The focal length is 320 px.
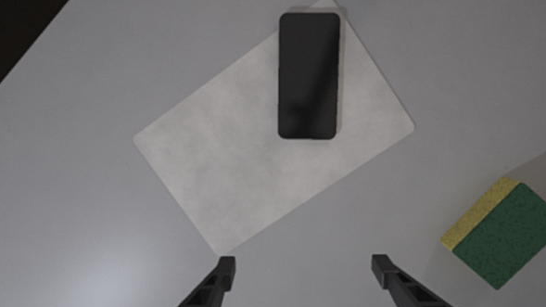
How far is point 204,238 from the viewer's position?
1.450 feet

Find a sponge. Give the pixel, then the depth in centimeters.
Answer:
(503, 231), 37.0 centimeters

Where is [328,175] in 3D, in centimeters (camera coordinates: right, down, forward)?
(7.3, 2.9, 41.5)

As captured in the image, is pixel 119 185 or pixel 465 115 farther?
pixel 119 185

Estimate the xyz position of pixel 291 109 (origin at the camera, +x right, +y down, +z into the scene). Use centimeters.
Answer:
(2.4, -5.5, 39.9)

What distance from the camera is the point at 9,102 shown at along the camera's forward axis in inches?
17.16

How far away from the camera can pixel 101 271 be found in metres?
0.460

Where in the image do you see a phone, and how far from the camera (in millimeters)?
(308,75), 392 millimeters

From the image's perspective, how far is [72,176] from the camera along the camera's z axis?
1.456ft

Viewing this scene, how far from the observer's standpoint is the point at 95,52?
418mm

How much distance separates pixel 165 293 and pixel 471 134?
46.6 centimetres

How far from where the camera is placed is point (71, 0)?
411 mm

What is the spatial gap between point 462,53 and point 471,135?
103 millimetres

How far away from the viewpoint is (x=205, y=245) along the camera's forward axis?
443 millimetres

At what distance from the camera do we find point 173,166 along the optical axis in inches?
16.89

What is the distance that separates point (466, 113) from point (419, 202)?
12.7 cm

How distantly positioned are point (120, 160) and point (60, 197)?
4.08 inches

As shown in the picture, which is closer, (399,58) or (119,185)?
(399,58)
